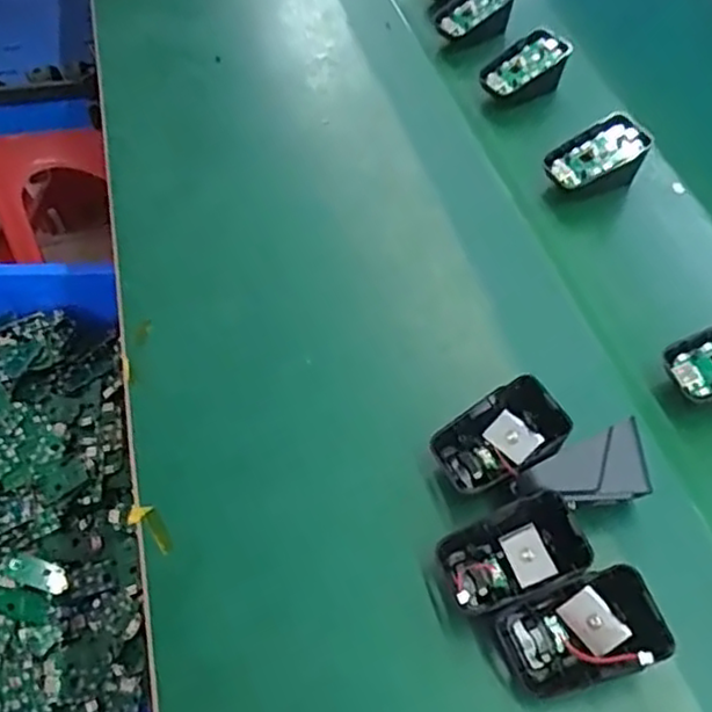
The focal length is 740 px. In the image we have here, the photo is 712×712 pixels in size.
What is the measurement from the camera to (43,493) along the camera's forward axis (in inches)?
31.29

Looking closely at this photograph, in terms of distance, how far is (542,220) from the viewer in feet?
1.888

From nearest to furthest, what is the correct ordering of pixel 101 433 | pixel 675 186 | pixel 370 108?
1. pixel 675 186
2. pixel 370 108
3. pixel 101 433

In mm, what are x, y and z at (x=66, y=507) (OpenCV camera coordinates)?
(-322, 168, 793)

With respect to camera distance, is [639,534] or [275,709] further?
[639,534]

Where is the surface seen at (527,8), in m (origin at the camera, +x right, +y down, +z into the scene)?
(0.157, -0.322, 0.706)

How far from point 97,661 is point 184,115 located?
1.762 ft

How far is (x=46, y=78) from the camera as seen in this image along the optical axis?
1.015 meters

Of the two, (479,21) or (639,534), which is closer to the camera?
(639,534)

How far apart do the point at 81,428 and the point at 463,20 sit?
0.598 metres

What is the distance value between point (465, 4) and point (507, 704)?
23.86 inches

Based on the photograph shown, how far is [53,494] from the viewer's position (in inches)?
31.24

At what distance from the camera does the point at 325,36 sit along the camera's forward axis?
72.3 cm

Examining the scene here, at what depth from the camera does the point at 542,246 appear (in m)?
0.562

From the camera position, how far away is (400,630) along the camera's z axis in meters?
0.372

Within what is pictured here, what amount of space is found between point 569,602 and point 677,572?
0.071 meters

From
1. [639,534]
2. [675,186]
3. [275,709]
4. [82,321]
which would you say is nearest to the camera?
[275,709]

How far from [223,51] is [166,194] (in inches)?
9.69

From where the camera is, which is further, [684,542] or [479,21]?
[479,21]

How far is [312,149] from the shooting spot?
60.2cm

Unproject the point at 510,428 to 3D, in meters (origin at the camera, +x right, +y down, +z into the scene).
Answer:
(0.085, 0.040, 0.415)

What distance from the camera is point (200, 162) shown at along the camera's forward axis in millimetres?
583

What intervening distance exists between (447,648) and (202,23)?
678mm
